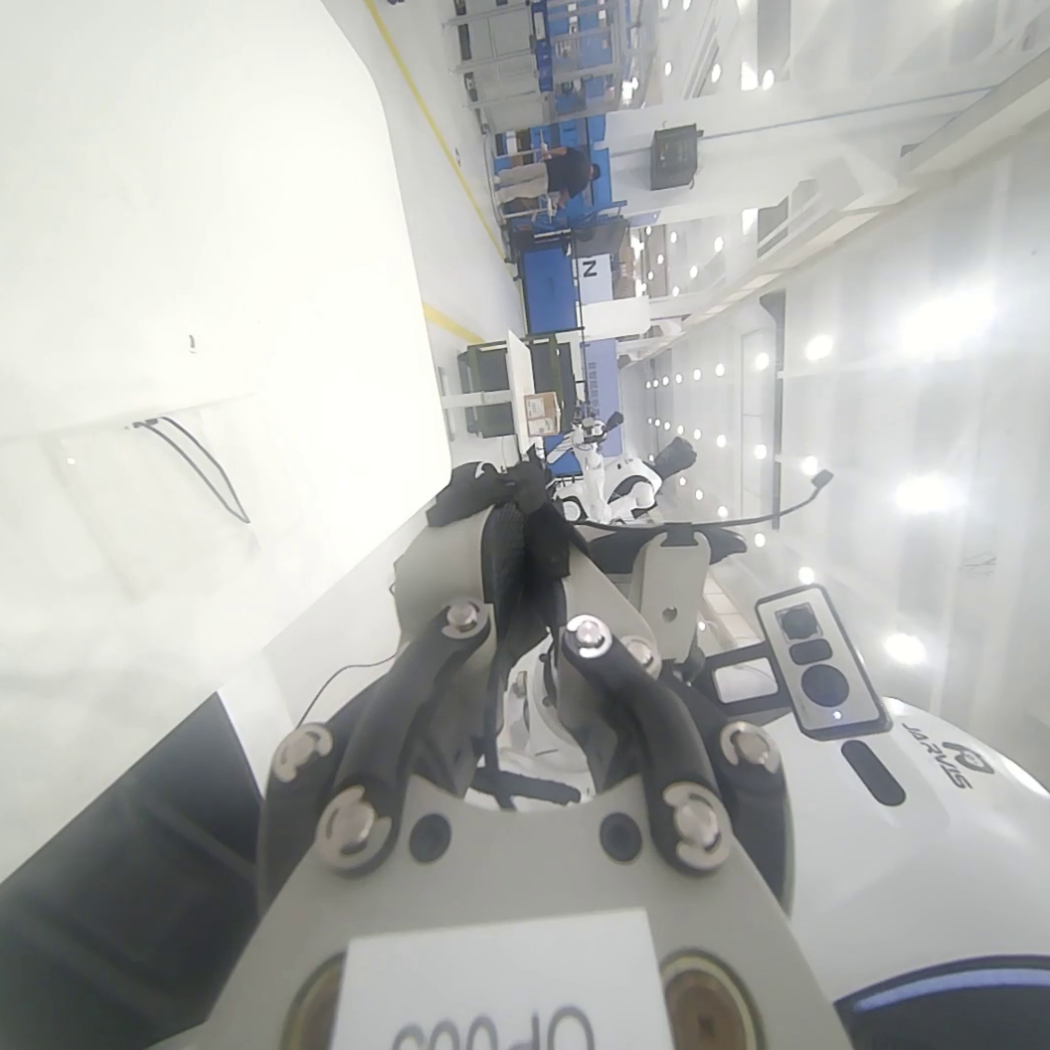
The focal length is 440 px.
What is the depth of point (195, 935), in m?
0.534
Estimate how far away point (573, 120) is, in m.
4.477
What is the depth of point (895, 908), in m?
0.318
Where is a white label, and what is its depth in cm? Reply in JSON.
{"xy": [577, 982], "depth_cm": 4.8}
